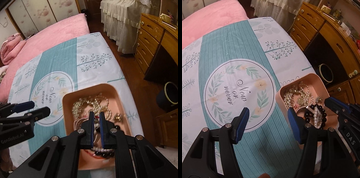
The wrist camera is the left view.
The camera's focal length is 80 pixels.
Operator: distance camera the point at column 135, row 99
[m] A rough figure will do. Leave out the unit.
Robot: 0.82
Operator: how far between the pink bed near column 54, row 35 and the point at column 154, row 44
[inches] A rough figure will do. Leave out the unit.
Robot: 45
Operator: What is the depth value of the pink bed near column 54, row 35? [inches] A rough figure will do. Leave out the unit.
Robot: 35
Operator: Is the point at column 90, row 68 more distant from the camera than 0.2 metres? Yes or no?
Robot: Yes.
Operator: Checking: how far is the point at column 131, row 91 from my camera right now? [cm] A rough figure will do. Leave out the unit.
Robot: 87
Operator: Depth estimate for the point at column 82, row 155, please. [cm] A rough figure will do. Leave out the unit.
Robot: 16
